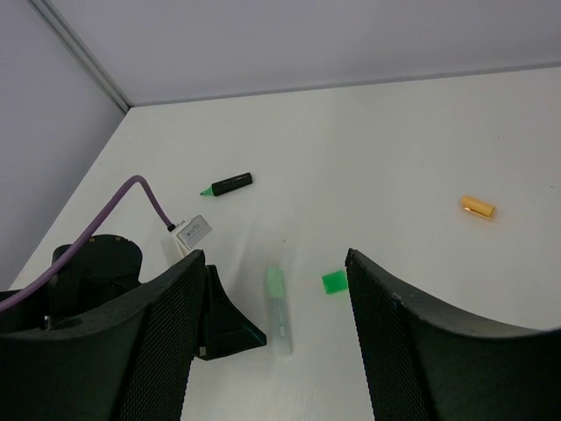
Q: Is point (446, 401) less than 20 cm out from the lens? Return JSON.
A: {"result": true}
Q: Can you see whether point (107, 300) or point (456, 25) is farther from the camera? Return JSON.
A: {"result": "point (456, 25)"}
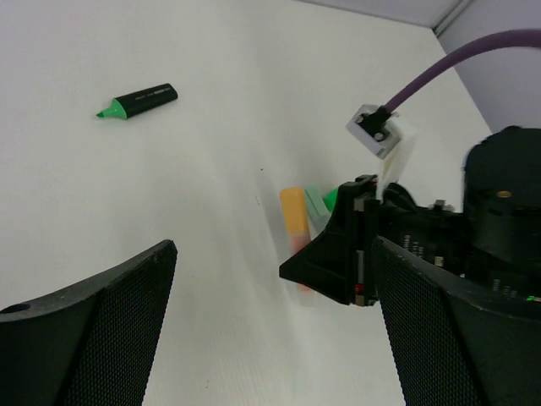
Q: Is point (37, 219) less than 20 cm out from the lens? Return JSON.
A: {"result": false}
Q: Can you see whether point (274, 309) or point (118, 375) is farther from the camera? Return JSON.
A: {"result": "point (274, 309)"}
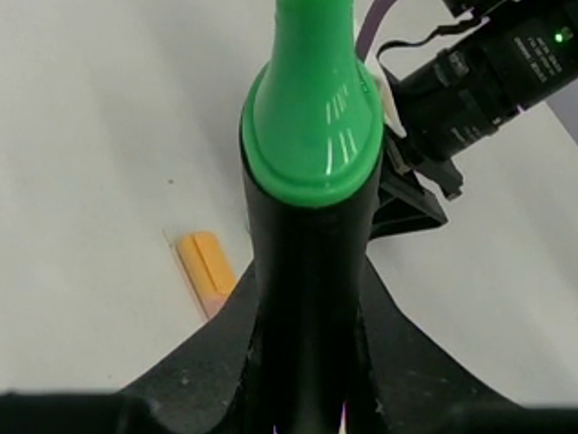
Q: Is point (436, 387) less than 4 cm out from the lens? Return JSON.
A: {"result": false}
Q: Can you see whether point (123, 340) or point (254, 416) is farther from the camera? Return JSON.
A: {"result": "point (123, 340)"}
